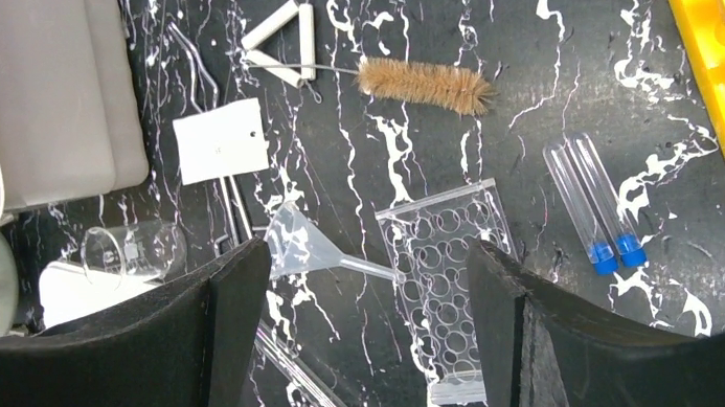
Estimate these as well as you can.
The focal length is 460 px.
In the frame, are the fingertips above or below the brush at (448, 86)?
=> below
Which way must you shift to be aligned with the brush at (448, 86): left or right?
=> right
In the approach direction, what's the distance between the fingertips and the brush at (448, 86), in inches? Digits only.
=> 6.0
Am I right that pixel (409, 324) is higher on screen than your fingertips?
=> no
